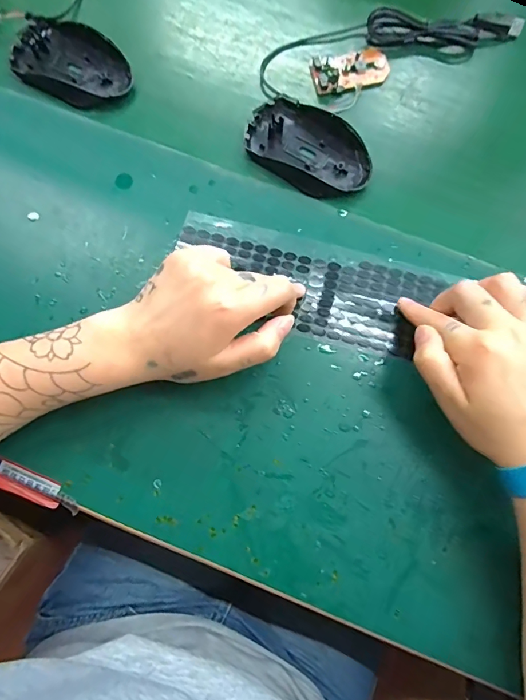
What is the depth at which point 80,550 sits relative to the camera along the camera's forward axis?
0.44 m

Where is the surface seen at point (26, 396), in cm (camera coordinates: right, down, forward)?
(-15.8, 3.1, 28.0)

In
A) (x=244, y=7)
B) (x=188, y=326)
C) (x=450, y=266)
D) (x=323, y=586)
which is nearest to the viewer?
(x=188, y=326)

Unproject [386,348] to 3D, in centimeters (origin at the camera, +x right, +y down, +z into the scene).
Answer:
(9.7, -0.1, 34.0)

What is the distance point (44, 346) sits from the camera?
0.930 ft

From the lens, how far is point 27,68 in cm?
39.5

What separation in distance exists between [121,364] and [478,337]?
229 millimetres

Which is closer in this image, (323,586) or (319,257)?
(323,586)

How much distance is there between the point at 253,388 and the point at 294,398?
0.107 ft

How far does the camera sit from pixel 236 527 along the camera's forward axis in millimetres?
310

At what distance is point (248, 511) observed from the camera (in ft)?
1.02

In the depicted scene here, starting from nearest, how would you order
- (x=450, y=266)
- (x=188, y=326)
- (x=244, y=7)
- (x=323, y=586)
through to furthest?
1. (x=188, y=326)
2. (x=323, y=586)
3. (x=450, y=266)
4. (x=244, y=7)

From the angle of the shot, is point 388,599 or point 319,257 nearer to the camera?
point 388,599

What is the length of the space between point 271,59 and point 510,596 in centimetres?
48.5

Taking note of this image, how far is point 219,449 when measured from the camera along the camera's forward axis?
322 mm

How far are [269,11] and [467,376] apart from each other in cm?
39.1

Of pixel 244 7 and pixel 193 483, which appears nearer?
pixel 193 483

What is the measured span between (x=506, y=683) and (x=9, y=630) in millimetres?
521

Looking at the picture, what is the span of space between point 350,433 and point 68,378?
20.7 centimetres

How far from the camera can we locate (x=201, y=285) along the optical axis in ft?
0.86

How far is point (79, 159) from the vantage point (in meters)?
0.37

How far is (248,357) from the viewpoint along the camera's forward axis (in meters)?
0.28

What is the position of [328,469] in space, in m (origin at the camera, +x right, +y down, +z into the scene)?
(0.050, 0.091, 0.319)
